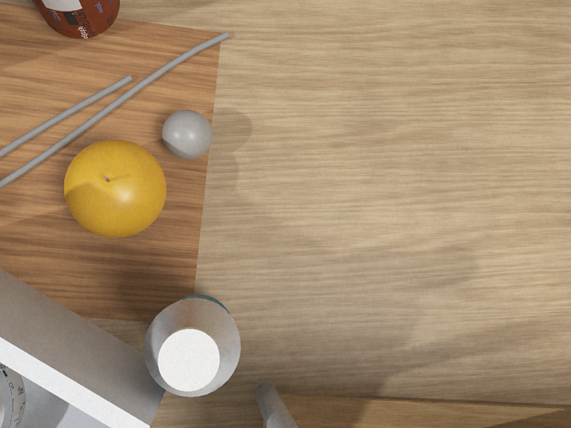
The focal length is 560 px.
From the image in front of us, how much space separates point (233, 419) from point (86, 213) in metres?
0.198

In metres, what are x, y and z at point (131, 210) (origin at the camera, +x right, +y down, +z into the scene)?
(-0.109, -0.002, 0.396)

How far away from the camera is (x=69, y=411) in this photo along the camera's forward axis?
1.404 feet

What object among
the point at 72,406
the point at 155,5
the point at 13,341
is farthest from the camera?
the point at 155,5

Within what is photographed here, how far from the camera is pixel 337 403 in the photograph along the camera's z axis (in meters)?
0.451

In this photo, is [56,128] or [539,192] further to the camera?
[539,192]

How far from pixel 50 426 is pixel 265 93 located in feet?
1.036

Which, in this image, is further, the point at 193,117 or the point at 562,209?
the point at 562,209

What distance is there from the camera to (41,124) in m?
0.450

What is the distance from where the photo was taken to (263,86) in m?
0.482

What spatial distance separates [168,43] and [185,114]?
0.082 metres

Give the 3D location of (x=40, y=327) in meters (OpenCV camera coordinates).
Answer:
(-0.147, 0.068, 0.336)

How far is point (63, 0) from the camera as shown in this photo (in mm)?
398

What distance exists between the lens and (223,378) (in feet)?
1.053

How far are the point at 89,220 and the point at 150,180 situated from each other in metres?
0.052

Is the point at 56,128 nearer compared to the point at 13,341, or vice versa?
the point at 13,341

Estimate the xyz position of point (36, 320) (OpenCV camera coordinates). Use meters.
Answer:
(-0.154, 0.066, 0.345)

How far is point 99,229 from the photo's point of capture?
1.320ft

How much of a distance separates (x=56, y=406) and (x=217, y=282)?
0.501 feet

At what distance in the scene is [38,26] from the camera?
18.24 inches

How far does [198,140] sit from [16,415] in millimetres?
240

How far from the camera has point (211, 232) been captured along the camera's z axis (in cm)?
46.1

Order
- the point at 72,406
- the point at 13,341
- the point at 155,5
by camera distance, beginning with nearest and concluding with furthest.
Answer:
1. the point at 13,341
2. the point at 72,406
3. the point at 155,5
